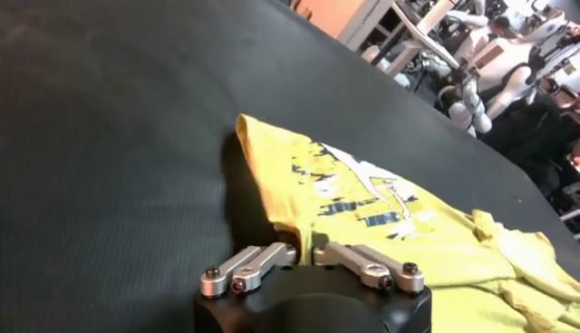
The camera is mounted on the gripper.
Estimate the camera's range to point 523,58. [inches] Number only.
71.9
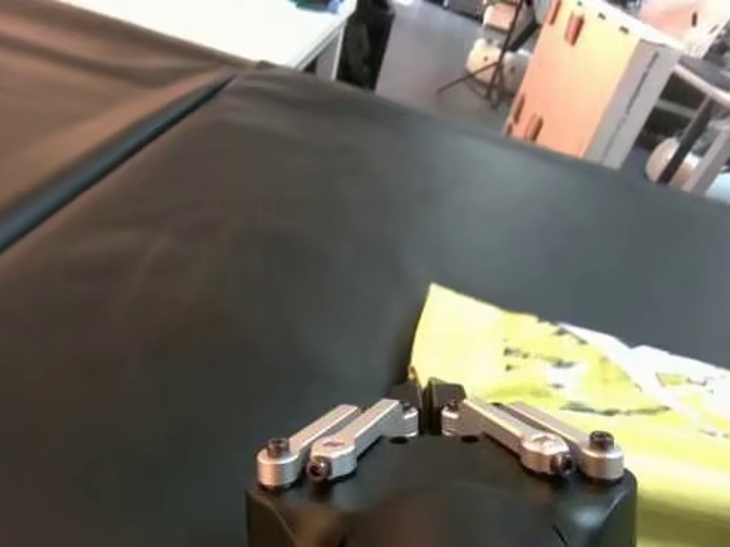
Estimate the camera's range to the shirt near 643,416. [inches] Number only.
10.4
